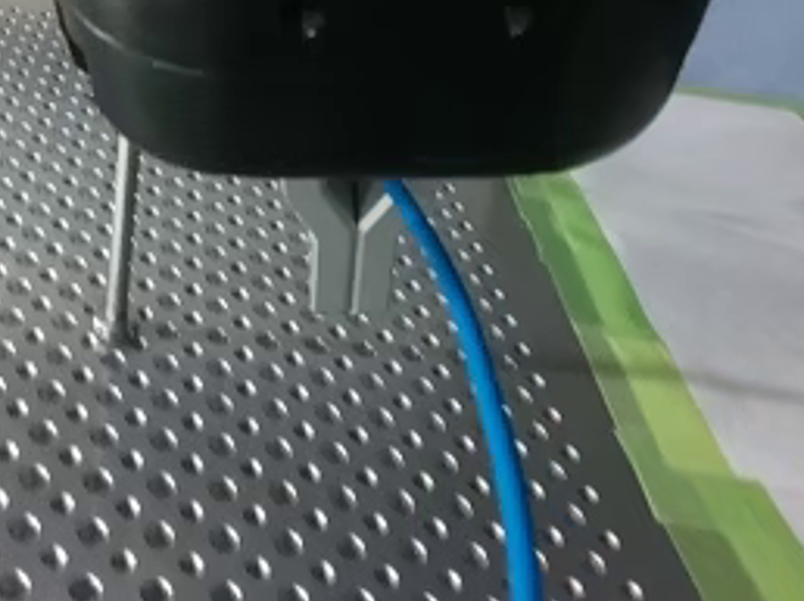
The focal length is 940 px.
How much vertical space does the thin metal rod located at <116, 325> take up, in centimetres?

7.7 cm

